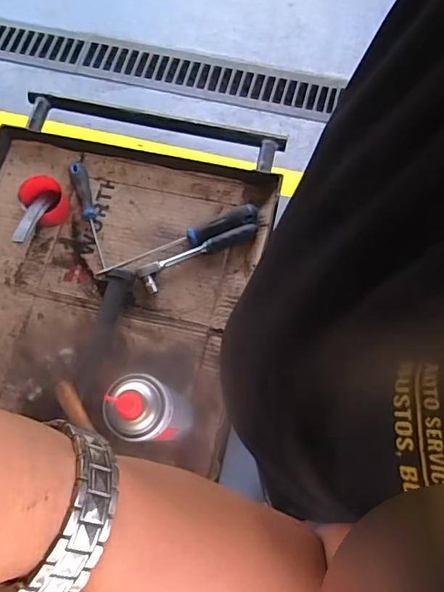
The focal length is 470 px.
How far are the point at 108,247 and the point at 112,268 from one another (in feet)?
0.153

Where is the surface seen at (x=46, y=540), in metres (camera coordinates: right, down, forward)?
(-0.053, 0.075, 0.144)

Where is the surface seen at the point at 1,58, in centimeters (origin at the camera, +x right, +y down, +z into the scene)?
(-84.8, -91.5, 181.3)

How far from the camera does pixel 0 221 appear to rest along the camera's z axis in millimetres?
737

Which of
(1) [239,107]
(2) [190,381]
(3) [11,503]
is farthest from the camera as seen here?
(1) [239,107]

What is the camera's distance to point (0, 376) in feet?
2.208

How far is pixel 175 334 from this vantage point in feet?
2.228

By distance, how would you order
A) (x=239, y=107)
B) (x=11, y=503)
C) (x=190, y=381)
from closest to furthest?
(x=11, y=503), (x=190, y=381), (x=239, y=107)

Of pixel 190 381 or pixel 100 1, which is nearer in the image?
pixel 190 381

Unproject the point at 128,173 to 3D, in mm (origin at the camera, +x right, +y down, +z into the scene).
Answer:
(-151, -196, 755)

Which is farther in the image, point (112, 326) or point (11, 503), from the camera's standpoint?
point (112, 326)

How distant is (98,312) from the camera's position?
0.695 m

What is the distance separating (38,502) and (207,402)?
20.28 inches

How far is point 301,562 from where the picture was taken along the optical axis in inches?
10.00

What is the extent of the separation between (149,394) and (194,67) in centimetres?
166.0

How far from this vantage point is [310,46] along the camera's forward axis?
1761mm

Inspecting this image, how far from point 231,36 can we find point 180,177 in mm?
1318

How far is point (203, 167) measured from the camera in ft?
2.388

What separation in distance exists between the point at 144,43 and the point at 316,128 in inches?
29.13

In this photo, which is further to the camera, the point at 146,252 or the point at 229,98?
the point at 229,98

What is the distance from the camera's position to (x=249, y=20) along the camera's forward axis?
5.900 feet

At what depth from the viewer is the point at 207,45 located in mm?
1796

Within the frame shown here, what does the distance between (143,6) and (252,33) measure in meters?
0.453
